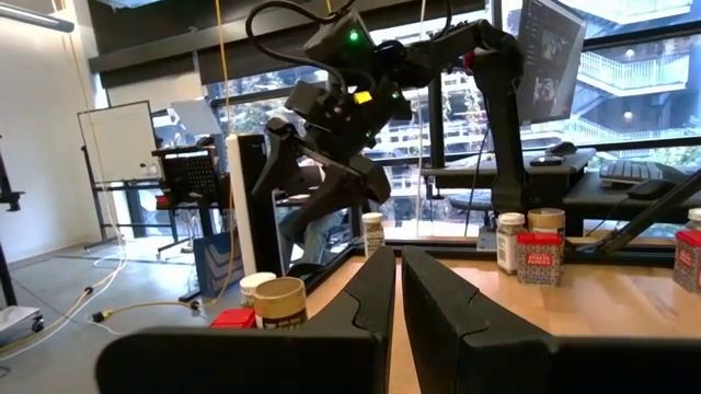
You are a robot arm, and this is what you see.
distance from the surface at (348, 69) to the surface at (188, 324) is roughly 2.68 meters
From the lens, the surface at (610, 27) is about 2.81 meters away.
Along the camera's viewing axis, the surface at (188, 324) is 2.56 meters out.
